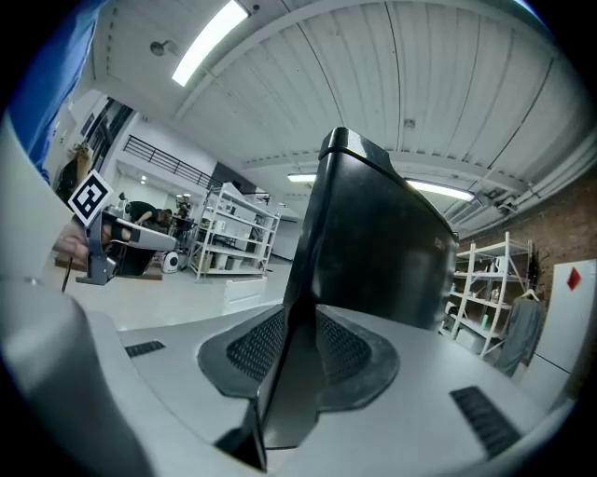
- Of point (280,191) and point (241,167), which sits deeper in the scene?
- point (280,191)
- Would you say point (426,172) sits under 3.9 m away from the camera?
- Yep.
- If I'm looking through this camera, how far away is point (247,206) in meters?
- Depth: 3.20 m.
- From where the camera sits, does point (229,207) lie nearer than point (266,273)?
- Yep.
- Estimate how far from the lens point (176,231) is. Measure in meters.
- I'd say 3.94 m.
